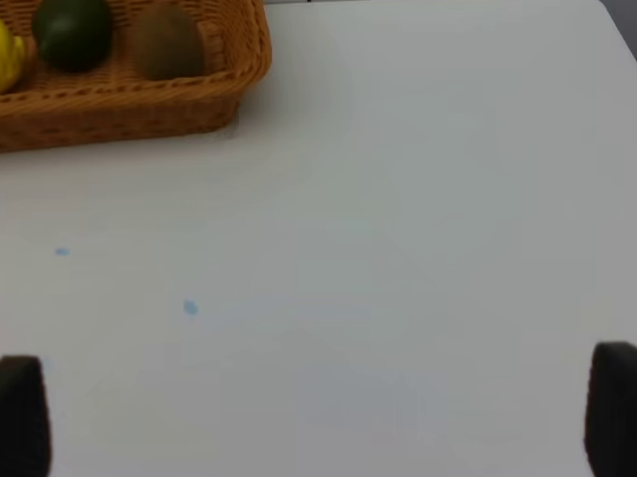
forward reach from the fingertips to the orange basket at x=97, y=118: 0.40 meters
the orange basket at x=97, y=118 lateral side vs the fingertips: left
